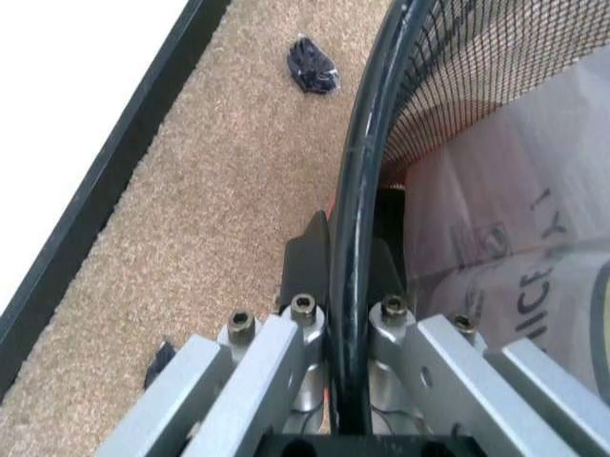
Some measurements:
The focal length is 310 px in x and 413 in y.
Point (183,113) lies at roughly 34.1 cm from the camera.
From the viewpoint of this photo, point (46,283) is 28.5 cm away.
Measured from the camera, point (74,311) is 31.3 cm away.
The camera sees point (203,110) at a depth of 34.3 cm.
The distance from the camera to point (182,234) is 33.1 cm.
The distance from the camera to point (207,67) is 34.6 cm.
